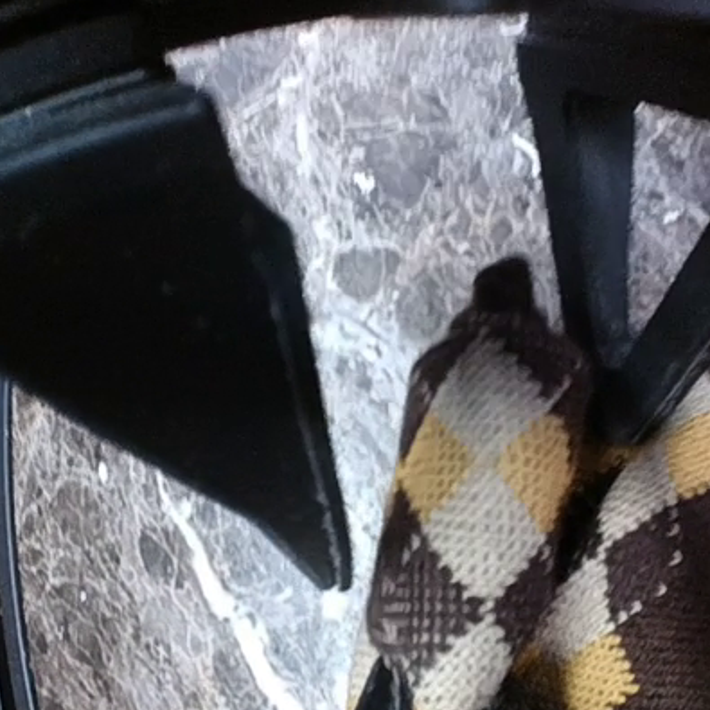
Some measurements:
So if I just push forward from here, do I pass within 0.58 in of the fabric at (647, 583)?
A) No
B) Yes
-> A
